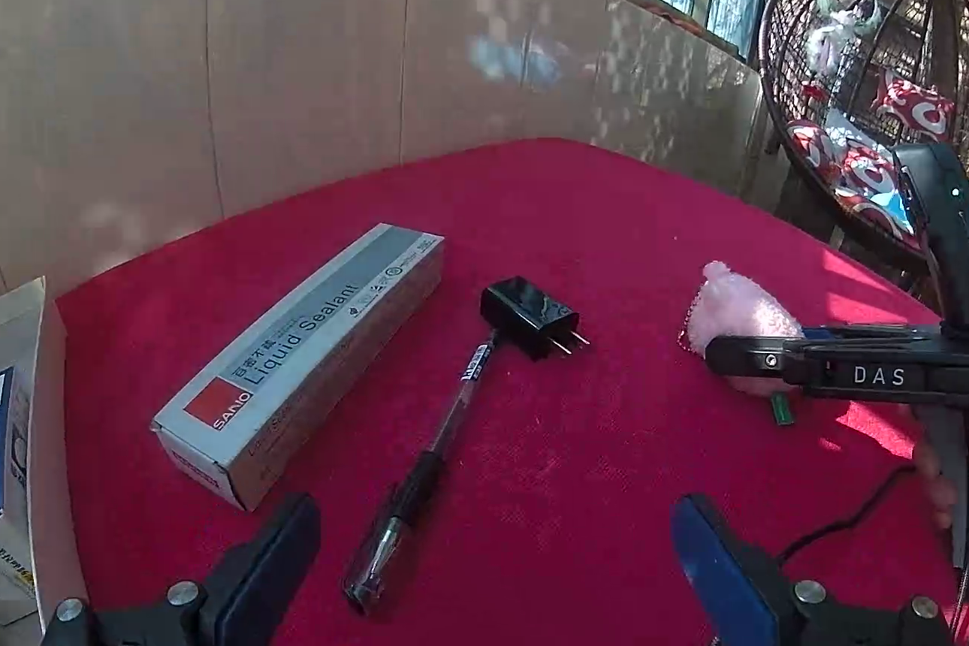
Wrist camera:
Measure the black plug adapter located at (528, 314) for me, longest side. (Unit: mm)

54 mm

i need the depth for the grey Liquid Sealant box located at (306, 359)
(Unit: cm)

16.6 cm

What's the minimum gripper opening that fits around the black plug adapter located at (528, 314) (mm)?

31 mm

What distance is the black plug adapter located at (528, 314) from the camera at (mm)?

218 mm

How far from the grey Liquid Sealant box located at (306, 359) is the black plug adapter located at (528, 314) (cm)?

10.4 cm

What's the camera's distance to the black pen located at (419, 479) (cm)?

15.7 cm

